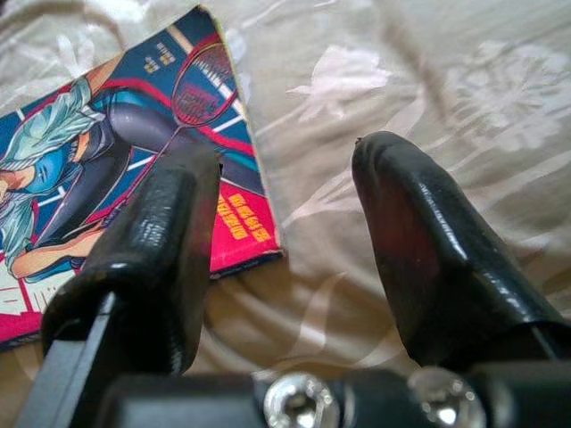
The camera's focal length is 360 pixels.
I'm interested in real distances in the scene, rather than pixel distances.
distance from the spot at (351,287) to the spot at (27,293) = 16.3 cm
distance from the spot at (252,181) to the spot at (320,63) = 8.4 cm
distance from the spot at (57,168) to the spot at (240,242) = 12.7 cm
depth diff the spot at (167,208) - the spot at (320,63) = -13.7 cm
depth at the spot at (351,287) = 15.9 cm
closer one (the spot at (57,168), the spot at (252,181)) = The spot at (252,181)
